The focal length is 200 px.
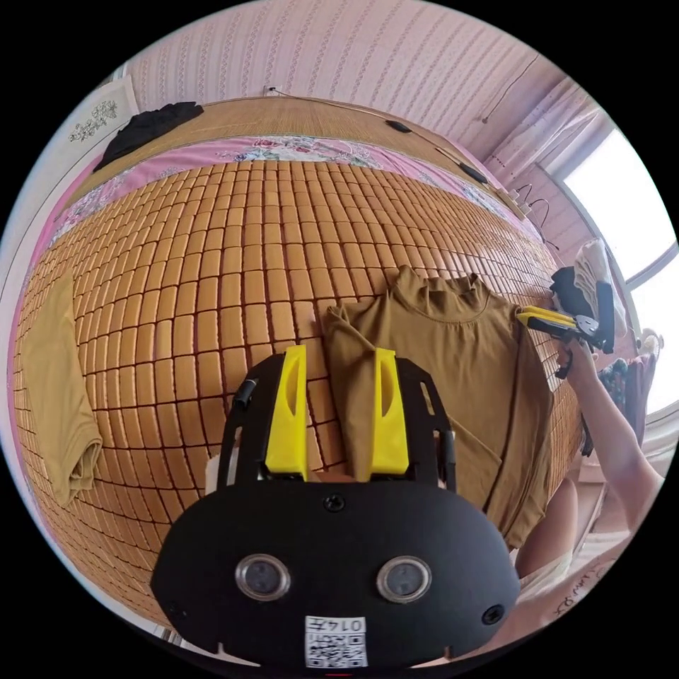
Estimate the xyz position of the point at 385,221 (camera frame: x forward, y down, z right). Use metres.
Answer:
(0.283, -0.203, 0.070)

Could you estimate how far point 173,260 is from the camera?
0.180m

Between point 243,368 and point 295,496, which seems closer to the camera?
point 295,496

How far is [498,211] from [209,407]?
3.383ft

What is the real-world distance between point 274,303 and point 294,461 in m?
0.170

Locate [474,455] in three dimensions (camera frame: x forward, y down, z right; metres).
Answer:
(0.210, 0.146, 0.179)

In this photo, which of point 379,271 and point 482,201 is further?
point 482,201

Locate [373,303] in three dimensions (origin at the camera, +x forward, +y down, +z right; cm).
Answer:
(22.7, -5.0, 3.7)

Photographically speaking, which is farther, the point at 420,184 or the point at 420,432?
the point at 420,184

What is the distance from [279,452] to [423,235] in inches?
14.46

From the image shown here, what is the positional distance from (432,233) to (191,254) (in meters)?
0.382

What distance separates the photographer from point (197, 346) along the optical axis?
165 millimetres

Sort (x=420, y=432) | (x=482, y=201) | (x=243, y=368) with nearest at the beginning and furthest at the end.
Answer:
(x=420, y=432) < (x=243, y=368) < (x=482, y=201)

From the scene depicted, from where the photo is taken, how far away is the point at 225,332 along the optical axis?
17.6 cm

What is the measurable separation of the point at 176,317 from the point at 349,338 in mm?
185

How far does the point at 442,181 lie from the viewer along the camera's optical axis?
1.428 feet

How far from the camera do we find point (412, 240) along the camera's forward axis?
28.5 cm

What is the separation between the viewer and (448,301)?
26.3 centimetres

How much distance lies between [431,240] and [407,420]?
13.27 inches

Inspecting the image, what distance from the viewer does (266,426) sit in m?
0.071

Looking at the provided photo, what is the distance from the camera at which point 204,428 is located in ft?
0.481

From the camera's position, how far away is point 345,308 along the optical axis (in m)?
0.217

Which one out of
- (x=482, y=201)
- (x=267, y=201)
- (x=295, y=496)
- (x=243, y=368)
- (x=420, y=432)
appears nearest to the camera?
(x=295, y=496)
